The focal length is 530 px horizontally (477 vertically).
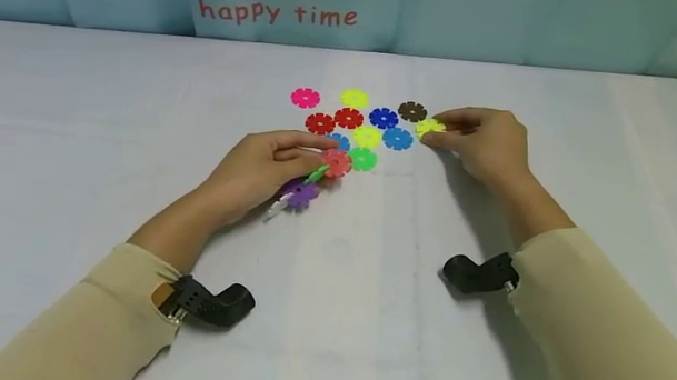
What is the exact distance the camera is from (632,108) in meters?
0.655

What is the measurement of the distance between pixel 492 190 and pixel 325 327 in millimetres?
194

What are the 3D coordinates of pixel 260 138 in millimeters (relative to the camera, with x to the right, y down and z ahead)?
(-70, -51, 467)

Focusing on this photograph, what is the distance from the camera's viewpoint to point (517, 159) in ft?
1.599

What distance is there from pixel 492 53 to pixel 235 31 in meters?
0.324

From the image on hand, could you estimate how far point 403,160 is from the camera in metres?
0.551

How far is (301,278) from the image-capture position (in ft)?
1.523

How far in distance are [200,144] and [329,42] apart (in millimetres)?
239

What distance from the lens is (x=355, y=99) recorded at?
597 millimetres

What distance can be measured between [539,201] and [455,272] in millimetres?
96

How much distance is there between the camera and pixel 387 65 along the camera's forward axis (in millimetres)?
647

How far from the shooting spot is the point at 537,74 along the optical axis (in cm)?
69.8

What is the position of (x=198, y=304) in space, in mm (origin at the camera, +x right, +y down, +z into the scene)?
(-105, 95, 397)

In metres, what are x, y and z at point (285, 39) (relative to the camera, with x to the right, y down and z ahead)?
(-0.066, -0.209, 0.642)

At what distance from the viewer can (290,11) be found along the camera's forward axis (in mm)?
594

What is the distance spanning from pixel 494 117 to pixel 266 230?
25.4 cm

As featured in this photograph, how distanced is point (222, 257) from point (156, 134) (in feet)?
0.515

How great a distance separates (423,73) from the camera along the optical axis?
649mm
